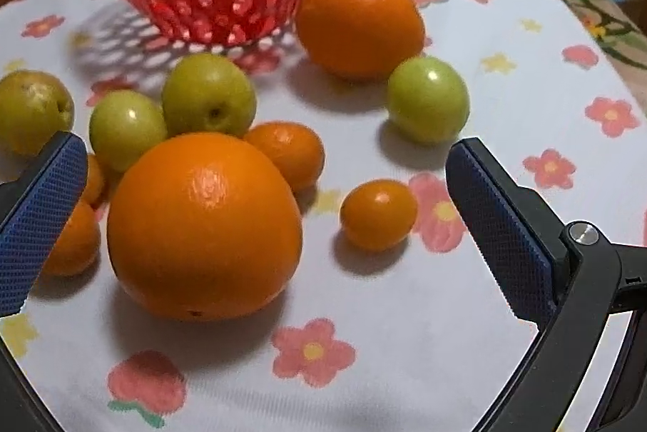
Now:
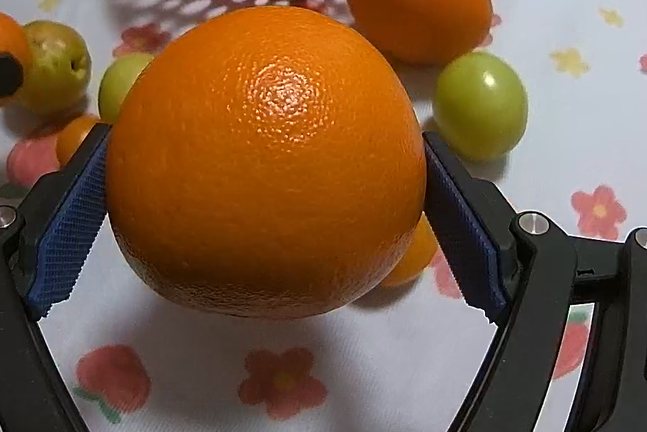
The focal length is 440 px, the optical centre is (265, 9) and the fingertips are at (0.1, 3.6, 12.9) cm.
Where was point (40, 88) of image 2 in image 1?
[31, 129]
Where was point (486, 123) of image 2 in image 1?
[436, 108]
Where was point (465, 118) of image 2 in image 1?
[417, 106]
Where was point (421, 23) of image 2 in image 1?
[366, 43]
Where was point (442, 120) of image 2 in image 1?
[396, 113]
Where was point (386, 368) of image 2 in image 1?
[400, 321]
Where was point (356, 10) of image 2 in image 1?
[307, 43]
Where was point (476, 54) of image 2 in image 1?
[417, 57]
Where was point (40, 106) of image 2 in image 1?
[30, 147]
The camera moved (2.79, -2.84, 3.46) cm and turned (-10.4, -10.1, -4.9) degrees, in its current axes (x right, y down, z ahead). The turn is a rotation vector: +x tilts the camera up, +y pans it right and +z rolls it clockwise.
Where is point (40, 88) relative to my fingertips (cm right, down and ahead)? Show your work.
Match in image 1: (31, 129)
Lens distortion: too large to triangulate
Estimated depth ≈ 22.9 cm
Right of the camera ≈ -13.1 cm
Down from the camera ≈ 4.6 cm
Offset = (right, down, depth) − fingertips = (-13.1, 4.6, 22.9) − (0.1, 3.6, 12.9) = (-13.2, 1.0, 10.0) cm
If I closed now, would that point be between the fingertips? no
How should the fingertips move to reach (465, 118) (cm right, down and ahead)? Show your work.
Match in image 1: (417, 106)
Lens distortion: large, but it has little effect on this depth
Corrected for the turn = (417, 106) rotated by (10.4, 10.1, 4.9) degrees = (499, 45)
Shift in y = 45 − 118 = -73 px
Pixels from centre = 45 − 9 = 36 px
Depth = (focal length × move down − pixels from centre × move ahead) ÷ shift = (440 × (-2.84) − 36 × 3.46) ÷ (-73) = (-1249.6 − 124.56) ÷ (-73) = -1374.16 ÷ (-73) = 18.8 cm
Right of the camera ≈ 9.4 cm
Down from the camera ≈ 5.2 cm
Offset = (right, down, depth) − fingertips = (9.4, 5.2, 18.8) − (0.1, 3.6, 12.9) = (9.3, 1.6, 5.9) cm
If I closed now, would that point be between the fingertips? no
